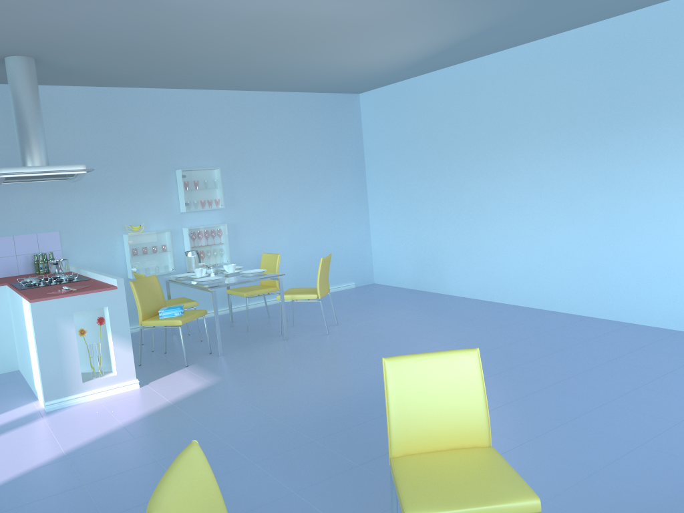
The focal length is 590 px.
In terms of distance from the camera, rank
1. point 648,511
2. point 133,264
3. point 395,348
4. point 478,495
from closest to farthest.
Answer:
point 478,495 < point 648,511 < point 395,348 < point 133,264

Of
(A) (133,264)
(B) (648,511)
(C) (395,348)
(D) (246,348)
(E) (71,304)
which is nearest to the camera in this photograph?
(B) (648,511)

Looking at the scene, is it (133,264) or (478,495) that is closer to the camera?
(478,495)

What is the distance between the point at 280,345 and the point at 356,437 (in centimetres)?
213

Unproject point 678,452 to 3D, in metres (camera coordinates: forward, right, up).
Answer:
(2.65, 1.51, -0.88)

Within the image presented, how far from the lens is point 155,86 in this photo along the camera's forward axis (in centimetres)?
610

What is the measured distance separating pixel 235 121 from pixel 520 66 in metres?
3.12

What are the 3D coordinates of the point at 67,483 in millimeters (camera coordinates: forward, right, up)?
(2849, -1322, -1094)

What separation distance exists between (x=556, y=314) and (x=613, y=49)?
2.30 m

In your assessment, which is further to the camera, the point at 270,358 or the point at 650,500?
the point at 270,358

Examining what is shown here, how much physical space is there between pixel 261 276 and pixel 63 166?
5.87 feet

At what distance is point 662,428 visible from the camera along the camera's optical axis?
290 cm

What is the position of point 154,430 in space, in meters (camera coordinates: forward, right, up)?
(3.43, -1.08, -1.01)

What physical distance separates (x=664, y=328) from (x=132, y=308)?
4.94 m

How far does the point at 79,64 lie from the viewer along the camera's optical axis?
4.91 meters

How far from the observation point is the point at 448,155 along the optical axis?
6442 mm

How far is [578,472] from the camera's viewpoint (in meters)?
2.55

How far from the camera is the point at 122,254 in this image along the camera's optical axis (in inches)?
239

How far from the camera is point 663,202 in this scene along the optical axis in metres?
4.52

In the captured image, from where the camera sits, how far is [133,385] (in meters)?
4.23

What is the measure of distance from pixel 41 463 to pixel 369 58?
4.31m

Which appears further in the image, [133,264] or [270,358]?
[133,264]

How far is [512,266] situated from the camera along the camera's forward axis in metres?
5.88
